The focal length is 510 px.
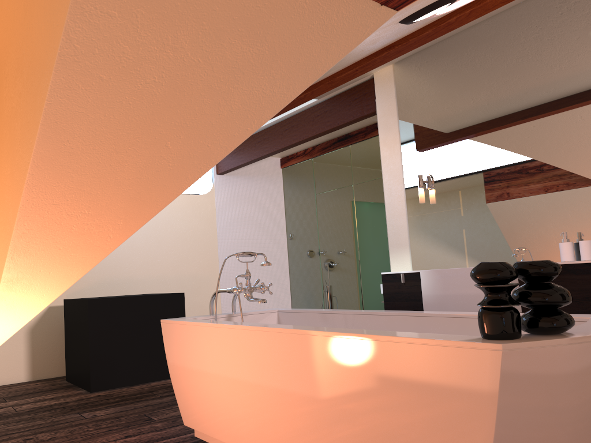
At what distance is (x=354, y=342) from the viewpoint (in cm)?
167

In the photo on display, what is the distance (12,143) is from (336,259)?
4823 mm

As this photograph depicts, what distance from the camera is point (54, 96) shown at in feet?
4.06

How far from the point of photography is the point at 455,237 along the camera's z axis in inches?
143

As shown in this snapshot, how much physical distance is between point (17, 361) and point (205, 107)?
4.47 meters

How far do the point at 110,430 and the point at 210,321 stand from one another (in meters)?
1.15

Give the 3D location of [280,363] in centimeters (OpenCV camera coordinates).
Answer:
(-6, 48, 200)

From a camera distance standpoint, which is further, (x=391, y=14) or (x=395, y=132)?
(x=395, y=132)

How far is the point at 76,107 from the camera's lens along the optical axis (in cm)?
128

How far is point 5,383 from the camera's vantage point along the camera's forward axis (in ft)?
15.8

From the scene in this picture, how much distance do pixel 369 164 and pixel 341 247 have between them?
1031mm

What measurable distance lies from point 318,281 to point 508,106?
3587 mm

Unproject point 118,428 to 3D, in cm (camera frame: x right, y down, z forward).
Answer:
(-108, 114, 311)

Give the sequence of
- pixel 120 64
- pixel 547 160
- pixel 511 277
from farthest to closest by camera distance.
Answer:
pixel 547 160 → pixel 511 277 → pixel 120 64

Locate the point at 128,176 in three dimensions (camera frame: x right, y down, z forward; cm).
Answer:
(-51, -20, 156)

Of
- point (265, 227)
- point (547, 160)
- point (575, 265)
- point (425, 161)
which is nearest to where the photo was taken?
point (575, 265)

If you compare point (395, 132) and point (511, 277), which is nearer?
point (511, 277)

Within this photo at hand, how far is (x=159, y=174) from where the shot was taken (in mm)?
1604

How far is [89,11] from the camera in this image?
1.10 metres

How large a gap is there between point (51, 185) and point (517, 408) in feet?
4.61

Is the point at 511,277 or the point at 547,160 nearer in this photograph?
the point at 511,277

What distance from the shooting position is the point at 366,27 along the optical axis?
1.42 metres

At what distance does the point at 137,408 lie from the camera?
361cm
